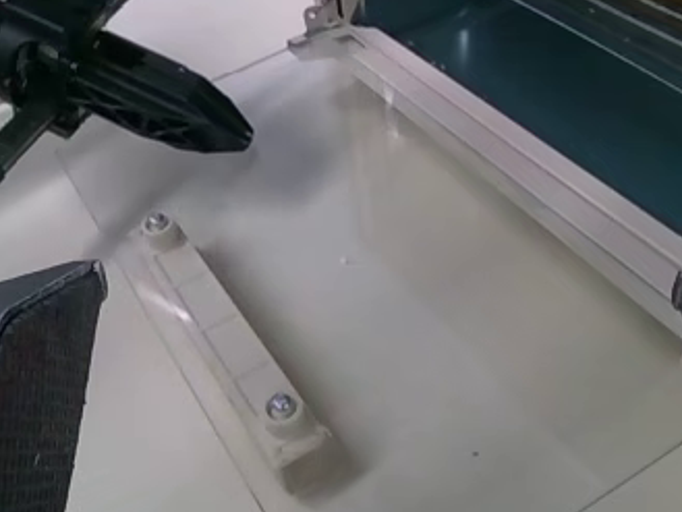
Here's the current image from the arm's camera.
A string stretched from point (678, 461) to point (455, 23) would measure 24 centimetres.
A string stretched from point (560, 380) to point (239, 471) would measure 11 centimetres.
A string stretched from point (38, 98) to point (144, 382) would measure 13 centimetres.
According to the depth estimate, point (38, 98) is 33 centimetres from the camera.
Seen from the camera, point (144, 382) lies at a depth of 30 centimetres.
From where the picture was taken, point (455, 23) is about 41 centimetres away.
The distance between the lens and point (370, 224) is 34 centimetres.
